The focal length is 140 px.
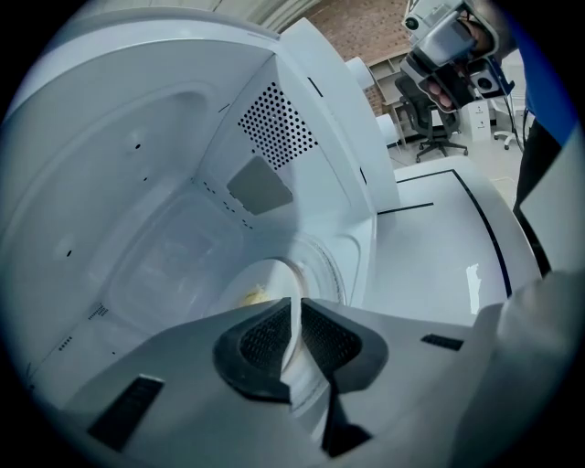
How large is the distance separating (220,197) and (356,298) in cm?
26.5

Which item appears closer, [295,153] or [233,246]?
[295,153]

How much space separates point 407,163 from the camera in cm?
128.2

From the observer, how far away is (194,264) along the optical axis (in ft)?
0.73

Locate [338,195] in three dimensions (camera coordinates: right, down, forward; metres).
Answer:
(0.048, -0.040, 0.140)

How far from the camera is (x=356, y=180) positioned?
0.12 metres

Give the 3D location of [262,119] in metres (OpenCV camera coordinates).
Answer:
(-0.028, -0.104, 0.104)

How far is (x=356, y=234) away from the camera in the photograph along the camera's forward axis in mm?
144

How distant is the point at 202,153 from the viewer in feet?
0.53

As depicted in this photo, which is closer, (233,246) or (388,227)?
(388,227)

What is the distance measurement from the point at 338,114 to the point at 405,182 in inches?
7.52

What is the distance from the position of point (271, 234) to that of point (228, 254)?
0.353ft

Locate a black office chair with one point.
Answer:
(430,120)

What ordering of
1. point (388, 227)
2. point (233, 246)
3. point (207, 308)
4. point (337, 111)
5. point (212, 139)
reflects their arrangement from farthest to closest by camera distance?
point (233, 246) → point (207, 308) → point (388, 227) → point (212, 139) → point (337, 111)

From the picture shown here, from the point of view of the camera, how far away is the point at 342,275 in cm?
12.2

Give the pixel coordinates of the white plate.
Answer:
(270,280)

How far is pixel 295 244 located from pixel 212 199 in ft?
0.64

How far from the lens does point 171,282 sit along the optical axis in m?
0.19

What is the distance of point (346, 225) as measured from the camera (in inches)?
6.13

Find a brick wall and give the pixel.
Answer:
(361, 22)
